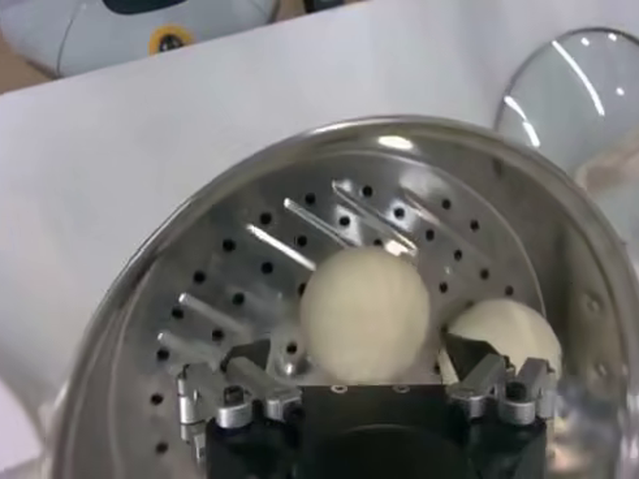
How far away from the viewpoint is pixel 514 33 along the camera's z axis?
0.450 m

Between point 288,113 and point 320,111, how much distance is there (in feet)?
0.101

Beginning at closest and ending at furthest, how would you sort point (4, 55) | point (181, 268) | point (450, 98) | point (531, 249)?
point (181, 268), point (531, 249), point (450, 98), point (4, 55)

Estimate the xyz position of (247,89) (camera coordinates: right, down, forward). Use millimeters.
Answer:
(-63, -133, 384)

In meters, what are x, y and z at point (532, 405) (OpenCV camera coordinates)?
(0.074, 0.058, 0.144)

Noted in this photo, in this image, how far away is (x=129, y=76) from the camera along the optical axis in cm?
36.0

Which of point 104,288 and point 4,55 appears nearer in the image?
point 104,288

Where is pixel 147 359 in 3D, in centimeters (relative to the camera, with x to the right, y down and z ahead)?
(-9.1, 6.4, 23.0)

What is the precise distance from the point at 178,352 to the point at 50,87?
251 mm

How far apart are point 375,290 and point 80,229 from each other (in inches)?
10.45

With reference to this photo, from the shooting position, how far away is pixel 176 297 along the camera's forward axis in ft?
0.761

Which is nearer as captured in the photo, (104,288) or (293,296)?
(293,296)

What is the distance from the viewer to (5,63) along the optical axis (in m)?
0.978

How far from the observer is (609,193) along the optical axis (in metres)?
0.484

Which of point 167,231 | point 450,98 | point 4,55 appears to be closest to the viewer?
point 167,231

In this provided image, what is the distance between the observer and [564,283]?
0.875ft

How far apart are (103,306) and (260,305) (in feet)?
0.310

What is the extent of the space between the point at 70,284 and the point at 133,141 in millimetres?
127

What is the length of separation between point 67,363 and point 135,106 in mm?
220

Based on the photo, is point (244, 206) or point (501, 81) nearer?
point (244, 206)

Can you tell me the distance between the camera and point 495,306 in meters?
0.273

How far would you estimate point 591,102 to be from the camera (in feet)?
1.543

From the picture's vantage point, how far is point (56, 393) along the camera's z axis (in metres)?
0.357
